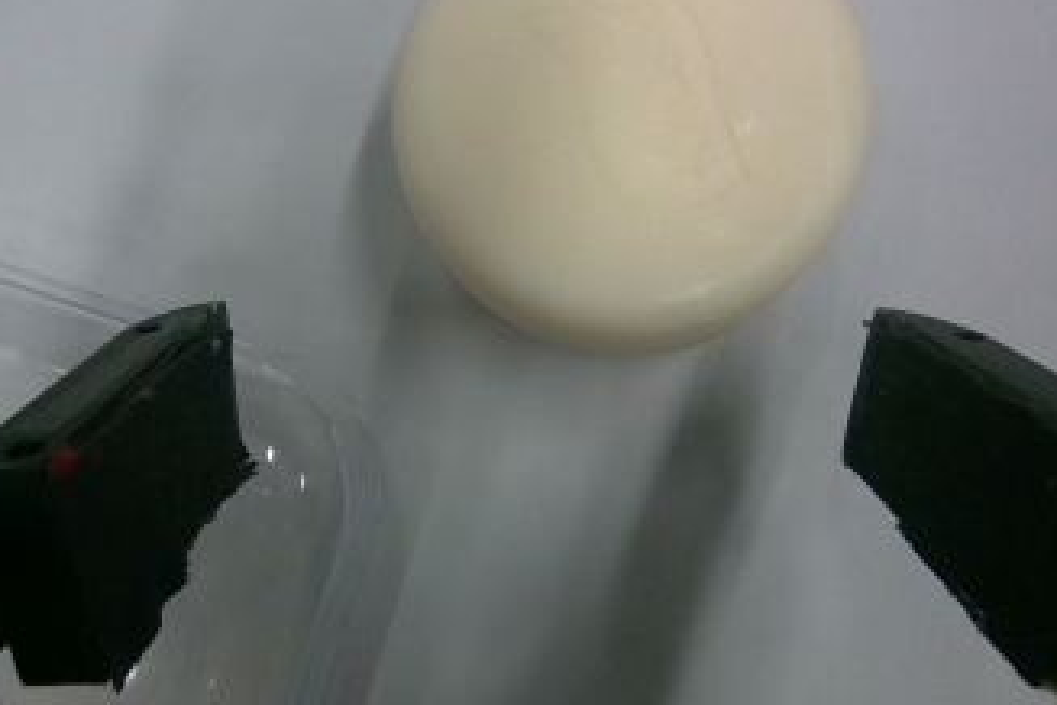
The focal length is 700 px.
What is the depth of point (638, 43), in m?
0.090
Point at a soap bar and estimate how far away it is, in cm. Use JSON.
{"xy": [631, 130], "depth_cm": 8.9}
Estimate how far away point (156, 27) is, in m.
0.136
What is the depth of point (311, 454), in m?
0.130
